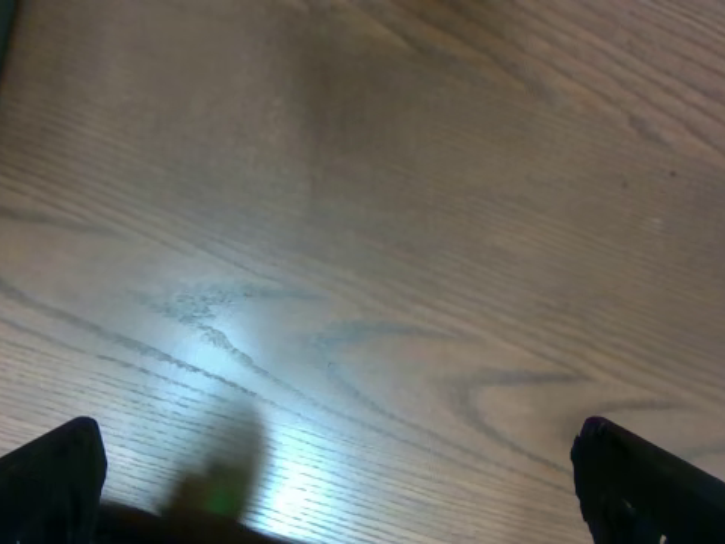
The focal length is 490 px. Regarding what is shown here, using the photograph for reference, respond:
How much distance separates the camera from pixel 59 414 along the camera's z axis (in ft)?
1.078

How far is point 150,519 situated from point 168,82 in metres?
0.309

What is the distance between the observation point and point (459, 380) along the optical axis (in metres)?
0.372

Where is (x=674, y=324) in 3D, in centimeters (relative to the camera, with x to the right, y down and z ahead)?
(24.3, 4.1, 39.5)

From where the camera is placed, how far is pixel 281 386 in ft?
1.152

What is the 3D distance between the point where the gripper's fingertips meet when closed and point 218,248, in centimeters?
26.1

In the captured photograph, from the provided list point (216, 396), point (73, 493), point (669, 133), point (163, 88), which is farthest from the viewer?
point (669, 133)

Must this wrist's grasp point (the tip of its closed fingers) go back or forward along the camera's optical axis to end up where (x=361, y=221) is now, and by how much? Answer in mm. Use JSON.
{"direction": "forward", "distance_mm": 252}

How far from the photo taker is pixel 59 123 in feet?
1.009

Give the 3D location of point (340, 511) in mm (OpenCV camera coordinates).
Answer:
(-17, 181, 369)

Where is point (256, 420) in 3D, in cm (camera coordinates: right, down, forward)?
(-7.8, 10.8, 35.1)

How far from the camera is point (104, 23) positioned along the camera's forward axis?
306 millimetres

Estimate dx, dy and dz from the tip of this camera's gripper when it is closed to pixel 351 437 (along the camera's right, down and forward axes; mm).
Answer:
(-2, 89, 269)

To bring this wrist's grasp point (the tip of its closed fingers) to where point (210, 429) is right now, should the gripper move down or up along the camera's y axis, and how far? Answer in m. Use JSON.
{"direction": "down", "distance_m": 0.080}

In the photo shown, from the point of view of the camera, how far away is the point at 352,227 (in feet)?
1.137

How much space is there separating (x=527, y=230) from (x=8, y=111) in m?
0.364

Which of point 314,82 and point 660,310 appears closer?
point 314,82

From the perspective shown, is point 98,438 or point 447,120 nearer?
point 98,438

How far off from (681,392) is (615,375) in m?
0.060

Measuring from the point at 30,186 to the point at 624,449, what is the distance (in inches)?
14.04

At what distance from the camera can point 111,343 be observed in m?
0.329

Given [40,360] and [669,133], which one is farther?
[669,133]

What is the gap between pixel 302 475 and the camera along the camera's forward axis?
1.185ft

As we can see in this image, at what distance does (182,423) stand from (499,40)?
0.352m

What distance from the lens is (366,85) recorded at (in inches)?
13.27

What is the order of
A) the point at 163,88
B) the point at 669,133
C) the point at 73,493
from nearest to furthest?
the point at 73,493, the point at 163,88, the point at 669,133

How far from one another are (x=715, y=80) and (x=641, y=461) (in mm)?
408
